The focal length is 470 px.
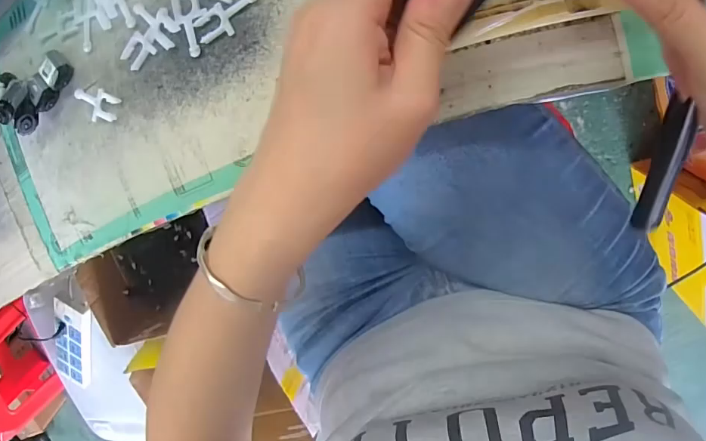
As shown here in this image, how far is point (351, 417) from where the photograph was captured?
313 millimetres

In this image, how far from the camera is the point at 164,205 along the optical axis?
28.9 centimetres

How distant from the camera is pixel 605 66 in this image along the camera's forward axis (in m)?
0.22

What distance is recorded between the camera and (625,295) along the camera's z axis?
12.22 inches

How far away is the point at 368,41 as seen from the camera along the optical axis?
147mm

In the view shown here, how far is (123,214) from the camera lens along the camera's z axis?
29.5 cm

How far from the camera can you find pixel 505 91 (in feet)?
0.76

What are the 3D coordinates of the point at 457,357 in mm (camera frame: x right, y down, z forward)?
(66, 89, 287)

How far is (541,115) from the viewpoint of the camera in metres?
0.30

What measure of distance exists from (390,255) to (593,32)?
252 millimetres

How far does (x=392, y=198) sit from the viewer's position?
0.32m

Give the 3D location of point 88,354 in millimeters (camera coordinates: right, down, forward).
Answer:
(-597, 262, 872)

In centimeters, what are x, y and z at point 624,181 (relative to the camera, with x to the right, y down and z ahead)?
(56.2, -9.8, 85.9)
